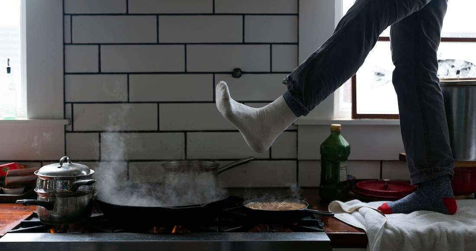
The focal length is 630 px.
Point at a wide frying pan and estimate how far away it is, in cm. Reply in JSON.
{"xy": [158, 210], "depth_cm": 177.2}
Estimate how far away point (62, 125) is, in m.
2.301
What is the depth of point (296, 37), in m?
2.311
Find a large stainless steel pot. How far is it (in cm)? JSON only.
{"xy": [196, 172], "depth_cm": 207.2}
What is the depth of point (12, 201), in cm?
208.7
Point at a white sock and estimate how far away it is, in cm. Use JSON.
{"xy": [255, 119], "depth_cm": 181.8}
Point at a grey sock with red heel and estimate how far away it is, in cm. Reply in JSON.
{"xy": [425, 199], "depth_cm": 192.0}
